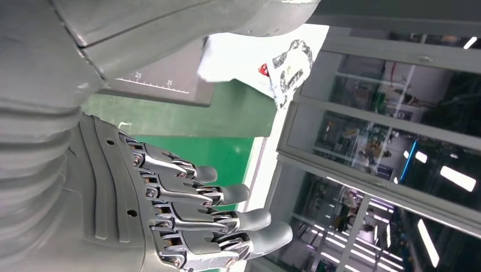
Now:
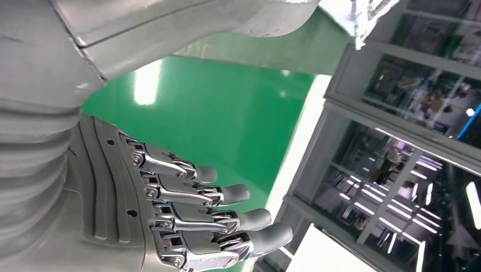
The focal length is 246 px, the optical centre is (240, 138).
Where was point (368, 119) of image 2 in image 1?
[319, 169]
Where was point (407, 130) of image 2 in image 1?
[354, 177]
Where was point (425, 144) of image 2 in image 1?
[371, 189]
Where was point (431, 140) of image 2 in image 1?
[376, 184]
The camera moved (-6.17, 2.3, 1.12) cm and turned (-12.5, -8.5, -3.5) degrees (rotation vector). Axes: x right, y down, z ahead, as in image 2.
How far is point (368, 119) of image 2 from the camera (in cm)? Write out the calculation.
Same point in image 1: (319, 169)
Lens distortion: small
Without the rotation = (319, 169) rotated by (12.5, 8.5, 3.5) degrees = (361, 121)
Parallax in x = 361 - 368 = -7 px, too small to triangulate
Depth ≈ 222.1 cm
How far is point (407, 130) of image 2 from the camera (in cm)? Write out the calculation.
Same point in image 1: (354, 177)
Lens distortion: small
Without the rotation = (354, 177) rotated by (12.5, 8.5, 3.5) degrees = (399, 132)
Parallax in x = 399 - 407 = -8 px, too small to triangulate
Depth ≈ 207.1 cm
